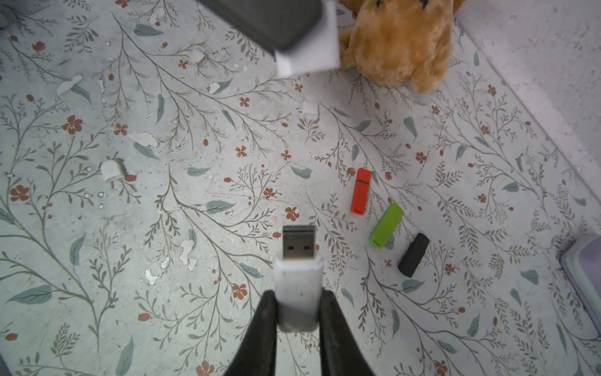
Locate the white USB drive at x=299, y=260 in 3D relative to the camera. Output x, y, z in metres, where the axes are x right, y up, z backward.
(0.001, -0.028, -0.082)

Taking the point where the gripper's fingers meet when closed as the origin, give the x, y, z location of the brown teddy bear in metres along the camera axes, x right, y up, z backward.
(0.112, 0.198, -0.142)

